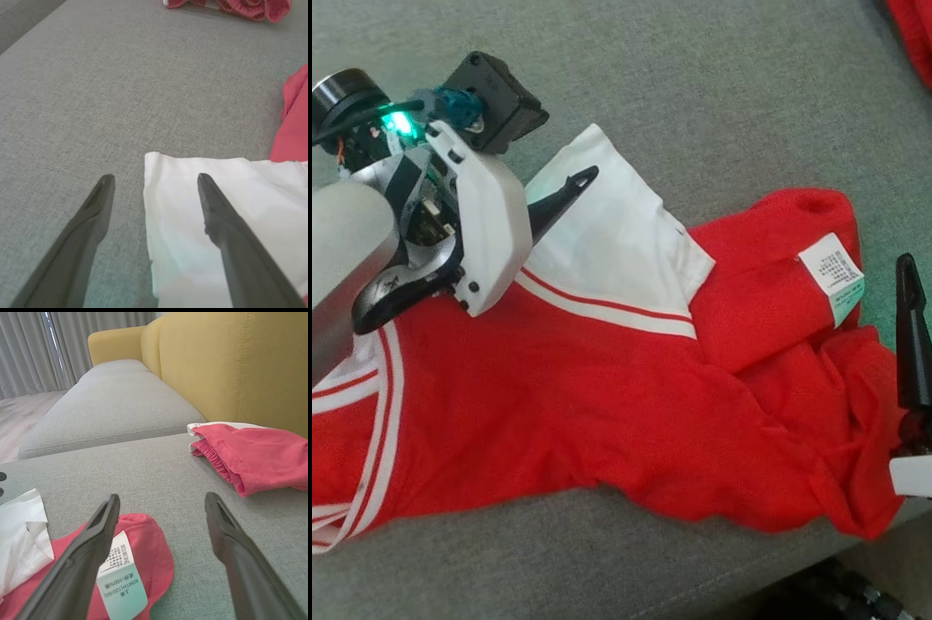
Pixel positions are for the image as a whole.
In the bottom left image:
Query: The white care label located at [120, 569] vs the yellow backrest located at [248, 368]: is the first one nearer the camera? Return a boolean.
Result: true
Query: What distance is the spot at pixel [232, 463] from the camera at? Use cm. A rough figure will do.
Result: about 22 cm
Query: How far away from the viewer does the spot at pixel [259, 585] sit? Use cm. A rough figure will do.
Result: about 6 cm
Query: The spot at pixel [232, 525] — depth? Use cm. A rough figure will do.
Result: about 8 cm
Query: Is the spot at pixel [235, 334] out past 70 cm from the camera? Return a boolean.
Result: false
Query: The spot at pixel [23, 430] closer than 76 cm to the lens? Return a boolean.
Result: false
